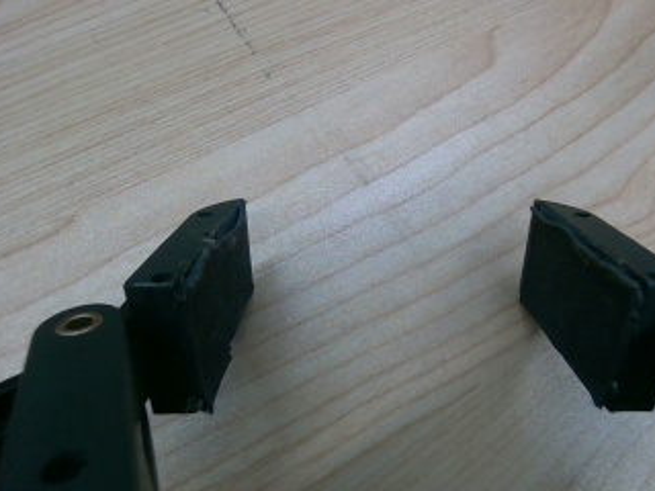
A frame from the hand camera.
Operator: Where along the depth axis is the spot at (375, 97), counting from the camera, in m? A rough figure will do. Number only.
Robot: 0.13
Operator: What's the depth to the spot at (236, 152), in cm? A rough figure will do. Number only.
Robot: 12
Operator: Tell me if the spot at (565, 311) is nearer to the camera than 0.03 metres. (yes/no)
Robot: no
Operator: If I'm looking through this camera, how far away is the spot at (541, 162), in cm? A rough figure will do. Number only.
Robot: 12
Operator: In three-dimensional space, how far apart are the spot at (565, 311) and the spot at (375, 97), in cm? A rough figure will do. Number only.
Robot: 8
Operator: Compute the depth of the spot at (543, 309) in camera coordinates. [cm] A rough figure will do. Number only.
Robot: 9
